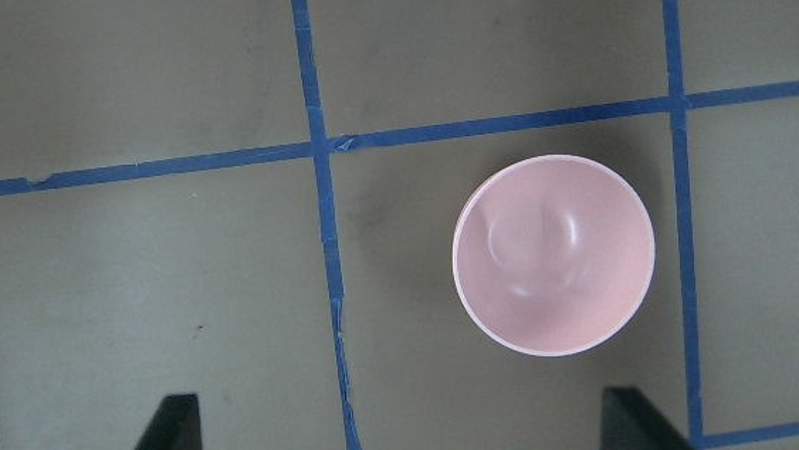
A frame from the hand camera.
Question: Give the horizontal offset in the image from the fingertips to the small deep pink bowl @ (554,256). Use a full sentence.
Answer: The lateral shift required before the jaws line up with the small deep pink bowl @ (554,256) is 122 mm to the right.

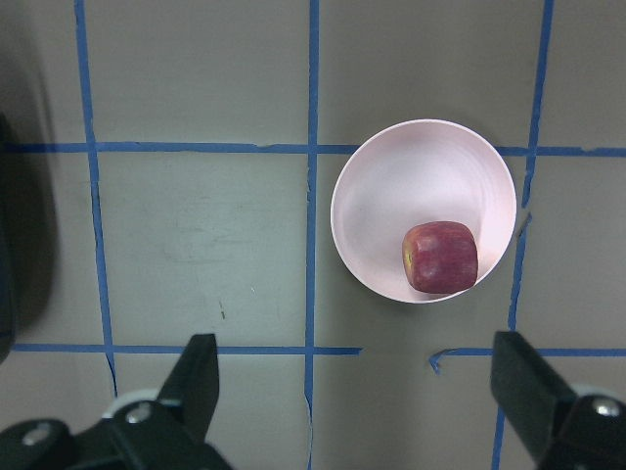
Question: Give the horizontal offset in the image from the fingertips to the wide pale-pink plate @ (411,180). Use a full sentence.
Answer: The lateral shift required before the jaws line up with the wide pale-pink plate is 79 mm to the right.

